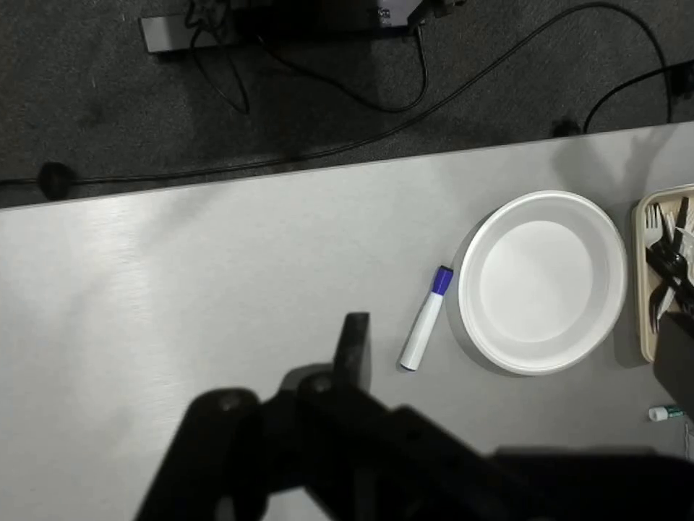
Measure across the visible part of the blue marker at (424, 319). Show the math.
True size ≈ 13.1 cm
Opposite edges: (406, 370), (444, 266)
Size in the image = √((444 − 406)² + (370 − 266)²) = 111 px
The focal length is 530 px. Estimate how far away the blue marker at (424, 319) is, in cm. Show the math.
Depth = focal length × true size ÷ size in the image = 530 × 13.1 ÷ 111 = 62.5 cm
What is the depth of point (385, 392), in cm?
63.8
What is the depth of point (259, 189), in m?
0.564
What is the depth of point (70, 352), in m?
0.545
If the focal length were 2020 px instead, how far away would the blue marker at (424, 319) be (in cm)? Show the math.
Depth = focal length × true size ÷ size in the image = 2020 × 13.1 ÷ 111 = 238.4 cm
